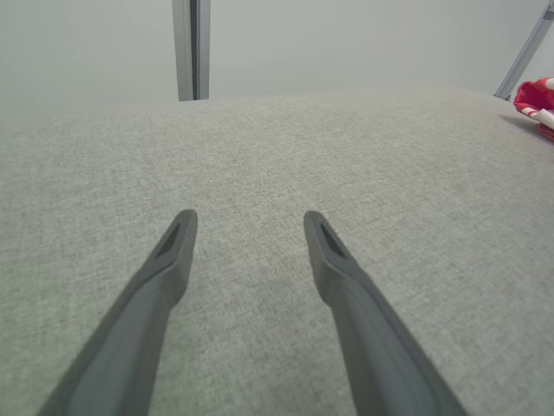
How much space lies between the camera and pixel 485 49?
0.82 metres

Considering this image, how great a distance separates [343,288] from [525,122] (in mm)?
400

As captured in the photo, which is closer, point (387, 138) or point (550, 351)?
point (550, 351)

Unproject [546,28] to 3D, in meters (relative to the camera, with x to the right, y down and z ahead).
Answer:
(0.842, -0.558, 0.863)

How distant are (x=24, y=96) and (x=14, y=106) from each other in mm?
24

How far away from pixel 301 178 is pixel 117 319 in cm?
13.2

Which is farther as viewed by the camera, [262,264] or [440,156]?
[440,156]

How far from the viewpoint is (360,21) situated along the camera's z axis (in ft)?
2.02

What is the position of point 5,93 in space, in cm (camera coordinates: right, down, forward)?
(-43.6, -18.4, 41.1)

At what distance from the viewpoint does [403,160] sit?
0.21 meters

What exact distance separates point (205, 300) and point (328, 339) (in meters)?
0.05

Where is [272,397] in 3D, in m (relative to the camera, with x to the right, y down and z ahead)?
(-0.001, 0.059, 0.089)

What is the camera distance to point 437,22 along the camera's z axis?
69.6cm

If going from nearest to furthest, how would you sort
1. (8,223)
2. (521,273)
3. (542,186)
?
(8,223), (521,273), (542,186)

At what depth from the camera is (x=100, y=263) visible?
4.51 inches

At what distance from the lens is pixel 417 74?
777 millimetres

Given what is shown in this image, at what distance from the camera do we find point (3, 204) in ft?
0.44

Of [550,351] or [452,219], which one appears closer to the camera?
[550,351]

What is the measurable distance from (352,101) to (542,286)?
234 mm

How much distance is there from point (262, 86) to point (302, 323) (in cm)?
59.9

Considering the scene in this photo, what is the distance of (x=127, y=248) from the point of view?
0.400ft

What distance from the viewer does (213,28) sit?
19.77 inches

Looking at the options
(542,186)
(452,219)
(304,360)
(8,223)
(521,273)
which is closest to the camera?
(304,360)
